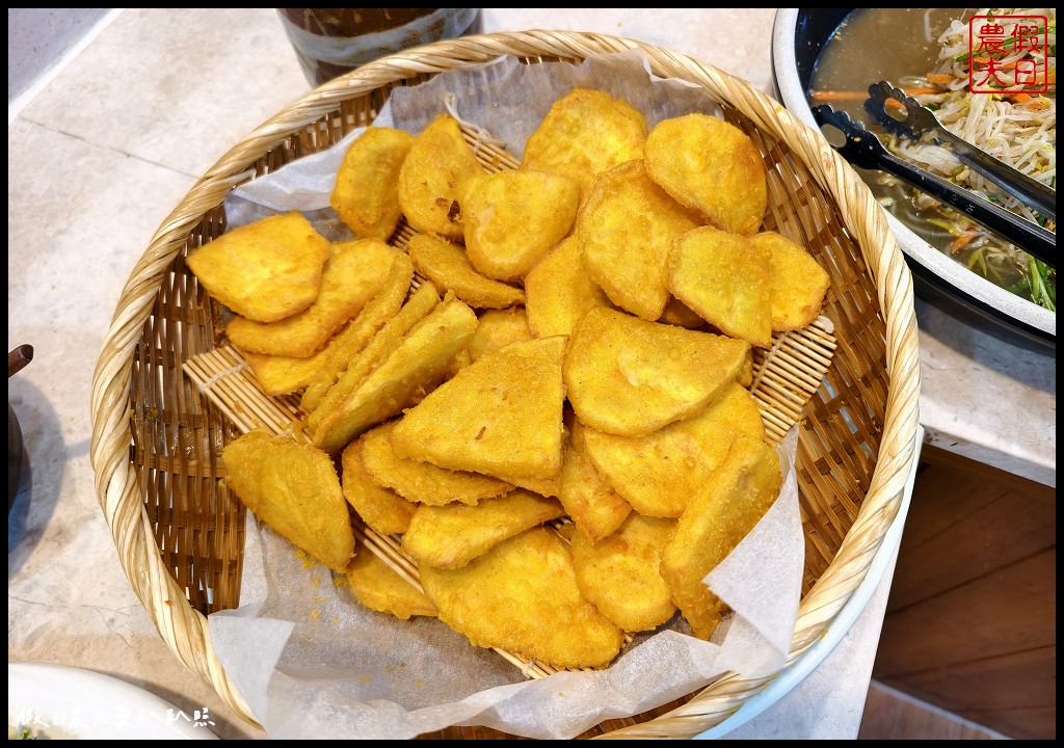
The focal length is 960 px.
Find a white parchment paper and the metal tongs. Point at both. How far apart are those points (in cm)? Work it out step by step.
White parchment paper: at (427, 659), depth ~ 49.4 cm
Metal tongs: at (938, 187), depth ~ 51.4 cm
Offset in the image plane ~ 36.6 cm
Depth offset = 51.4 - 49.4 = 2.0 cm
Straight-line distance = sqrt(offset in the image plane**2 + depth offset**2) = sqrt(36.6**2 + 2.0**2) = 36.7 cm
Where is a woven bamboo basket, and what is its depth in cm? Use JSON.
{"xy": [193, 433], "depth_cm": 54.3}
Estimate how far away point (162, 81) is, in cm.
73.3
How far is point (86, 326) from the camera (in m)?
0.636
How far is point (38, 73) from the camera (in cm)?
73.2
